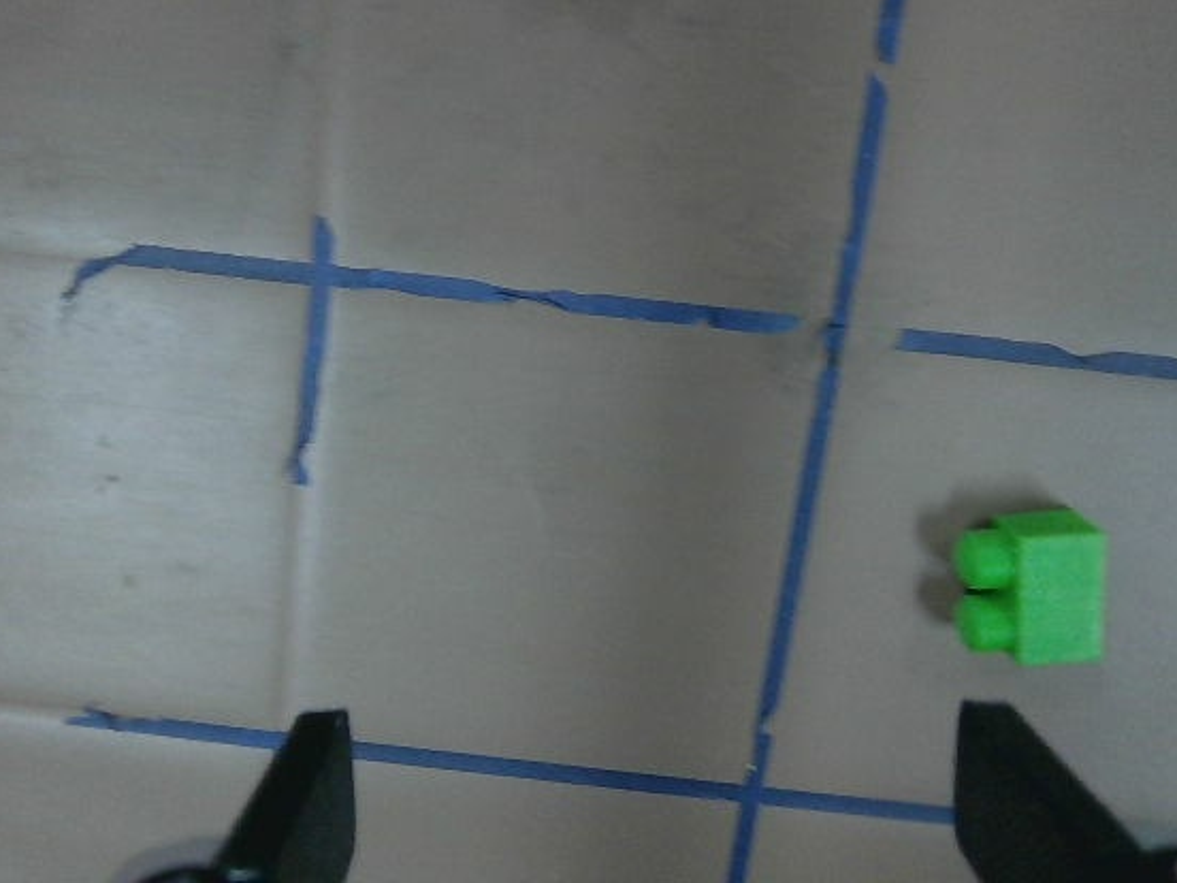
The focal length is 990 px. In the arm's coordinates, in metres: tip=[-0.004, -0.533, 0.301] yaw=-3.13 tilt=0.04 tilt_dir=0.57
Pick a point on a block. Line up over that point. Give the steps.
Block: pixel (1033, 572)
Where the gripper would land: (624, 408)
Error right in the picture ≈ 0.180 m
Error up in the picture ≈ -0.072 m
Picture right, in the arm's axes = (cos(yaw), sin(yaw)) = (cos(-3.13), sin(-3.13)) = (-1.000, -0.012)
Picture up, in the arm's axes = (-sin(yaw), cos(yaw)) = (0.012, -1.000)
Move = error right × picture right + error up × picture up = 0.180 × (-1.000, -0.012) + (-0.072) × (0.012, -1.000) = (-0.181, 0.070) m
Goal = tip + move = (-0.004, -0.533) + (-0.181, 0.070) = (-0.185, -0.463) m
Length of the move = √((-0.181)² + 0.070²) = 0.194 m
Lined up before the move (within 0.02 m)? 0.194 ≥ 0.02, so no
